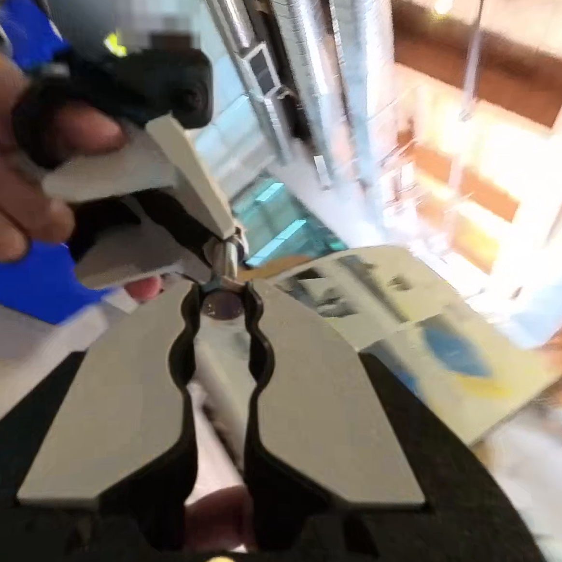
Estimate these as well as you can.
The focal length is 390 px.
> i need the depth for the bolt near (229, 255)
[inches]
I'd estimate 5.9 in.
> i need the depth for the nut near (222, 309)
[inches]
I'd estimate 5.3 in.
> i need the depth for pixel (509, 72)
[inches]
I'd estimate 133.9 in.
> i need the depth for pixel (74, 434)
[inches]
I'd estimate 2.6 in.
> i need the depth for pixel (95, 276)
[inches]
I'd estimate 6.5 in.
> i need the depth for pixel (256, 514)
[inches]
I'd estimate 3.7 in.
